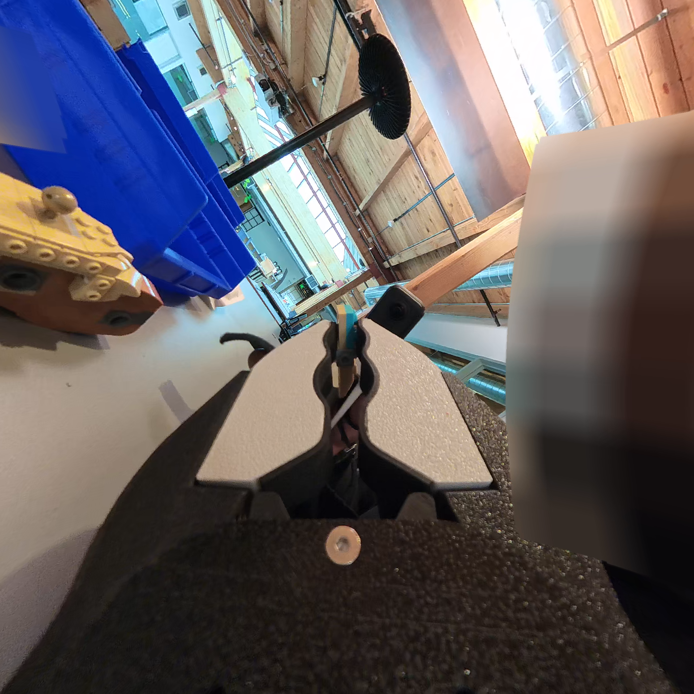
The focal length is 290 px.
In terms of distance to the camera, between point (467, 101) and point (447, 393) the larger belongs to point (467, 101).
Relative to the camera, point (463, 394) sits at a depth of 0.09 metres.
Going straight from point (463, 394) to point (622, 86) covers 2.95 metres.
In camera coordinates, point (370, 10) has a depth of 3.01 metres.
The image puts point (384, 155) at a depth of 4.47 metres.
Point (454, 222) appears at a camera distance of 3.94 metres.
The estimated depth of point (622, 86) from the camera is 1.84 metres.
